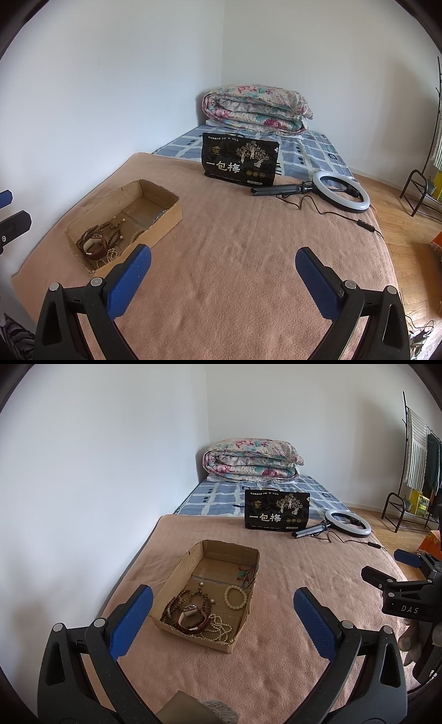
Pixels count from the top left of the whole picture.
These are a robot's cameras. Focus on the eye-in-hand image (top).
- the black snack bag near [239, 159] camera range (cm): 52.5
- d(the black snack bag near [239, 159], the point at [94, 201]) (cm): 48.8
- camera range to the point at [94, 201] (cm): 45.1
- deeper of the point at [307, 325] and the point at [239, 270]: point at [239, 270]
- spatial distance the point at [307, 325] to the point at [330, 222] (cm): 30.5
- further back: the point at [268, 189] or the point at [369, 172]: point at [369, 172]
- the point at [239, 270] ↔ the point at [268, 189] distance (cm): 26.9
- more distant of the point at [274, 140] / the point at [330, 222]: point at [274, 140]
